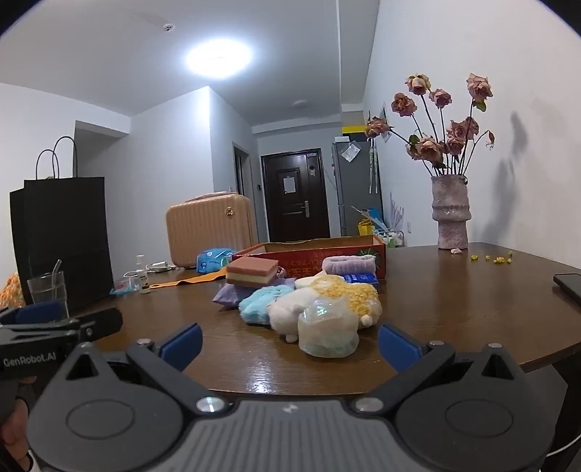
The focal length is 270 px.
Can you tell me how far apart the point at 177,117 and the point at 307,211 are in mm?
2947

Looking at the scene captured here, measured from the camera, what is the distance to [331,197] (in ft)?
16.30

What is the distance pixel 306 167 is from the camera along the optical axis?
4.93m

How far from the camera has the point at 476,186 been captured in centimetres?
85.2

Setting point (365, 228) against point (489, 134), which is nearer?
point (489, 134)

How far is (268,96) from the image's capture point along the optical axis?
11.463ft

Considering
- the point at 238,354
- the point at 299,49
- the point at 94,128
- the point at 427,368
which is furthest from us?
the point at 94,128

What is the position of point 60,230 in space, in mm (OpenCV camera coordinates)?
(-539, -74, 453)

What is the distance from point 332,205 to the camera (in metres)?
4.99

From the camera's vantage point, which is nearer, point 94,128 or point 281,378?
point 281,378

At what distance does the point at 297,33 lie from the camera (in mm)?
2002

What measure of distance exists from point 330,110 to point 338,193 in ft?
6.92

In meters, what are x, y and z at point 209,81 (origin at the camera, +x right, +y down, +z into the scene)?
(-1.020, -2.246, 2.710)

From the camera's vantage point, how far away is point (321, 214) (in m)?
5.05

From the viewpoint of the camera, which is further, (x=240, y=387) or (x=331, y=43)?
(x=331, y=43)

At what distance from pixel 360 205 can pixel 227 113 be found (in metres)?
2.35

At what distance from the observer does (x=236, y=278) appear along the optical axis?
1.409 feet

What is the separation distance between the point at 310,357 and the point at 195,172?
3.21 meters

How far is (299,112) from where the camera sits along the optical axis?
168.95 inches

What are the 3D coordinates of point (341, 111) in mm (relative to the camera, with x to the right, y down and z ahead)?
(765, -2322, 3654)

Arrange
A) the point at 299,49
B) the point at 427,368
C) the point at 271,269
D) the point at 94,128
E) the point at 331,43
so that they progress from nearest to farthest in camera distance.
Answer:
1. the point at 427,368
2. the point at 271,269
3. the point at 331,43
4. the point at 299,49
5. the point at 94,128

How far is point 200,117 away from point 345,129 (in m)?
1.86

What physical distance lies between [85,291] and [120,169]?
11.665ft
